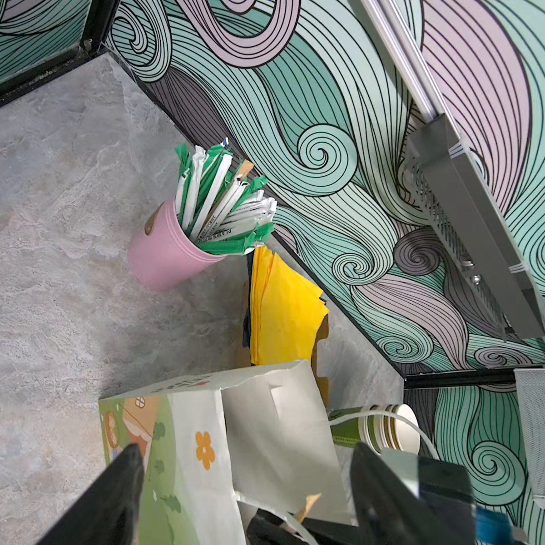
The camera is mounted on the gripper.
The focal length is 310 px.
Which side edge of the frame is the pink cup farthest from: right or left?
right
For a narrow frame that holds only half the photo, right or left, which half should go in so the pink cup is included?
left
